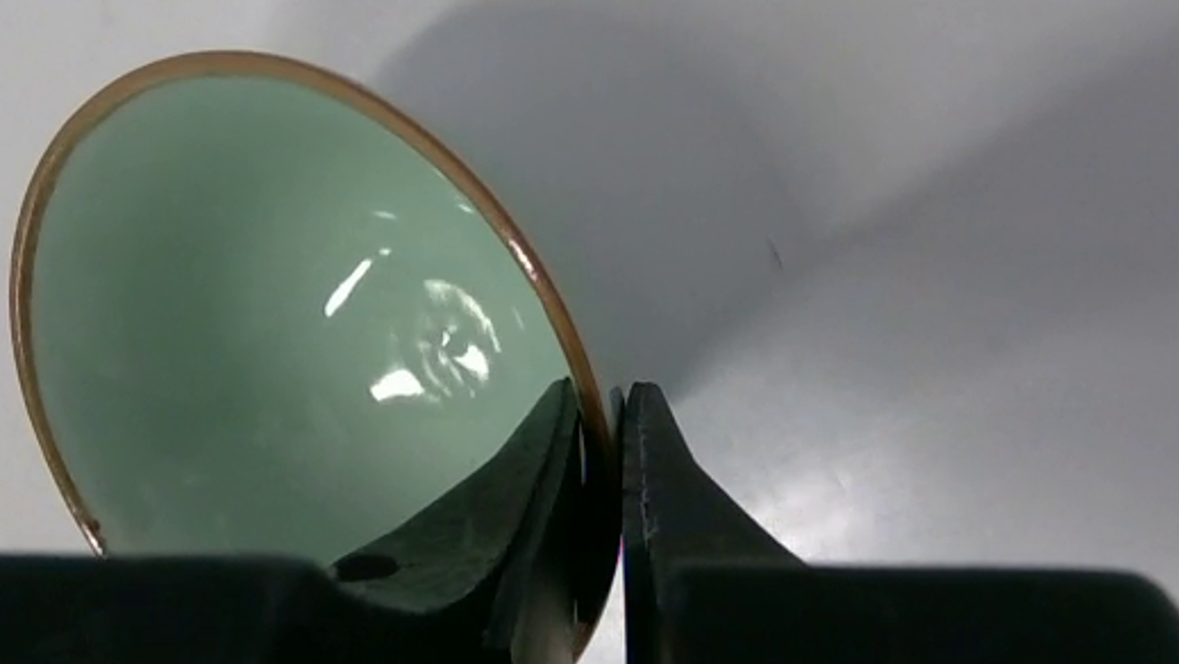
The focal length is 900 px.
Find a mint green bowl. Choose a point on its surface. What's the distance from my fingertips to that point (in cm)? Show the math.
Where the fingertips would meet: pixel (606, 405), depth ~ 14.9 cm
Mint green bowl: pixel (289, 321), depth ~ 18.0 cm
Forward = object depth - fingertip depth = 18.0 - 14.9 = 3.1 cm
Right of the fingertips ~ -6.5 cm
Down from the fingertips ~ -1.3 cm
Straight-line distance = sqrt(forward**2 + right**2 + down**2) = sqrt(3.1**2 + (-6.5)**2 + (-1.3)**2) = 7.3 cm
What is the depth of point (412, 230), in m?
0.17
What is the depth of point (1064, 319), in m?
0.16
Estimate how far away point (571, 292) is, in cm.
18.8
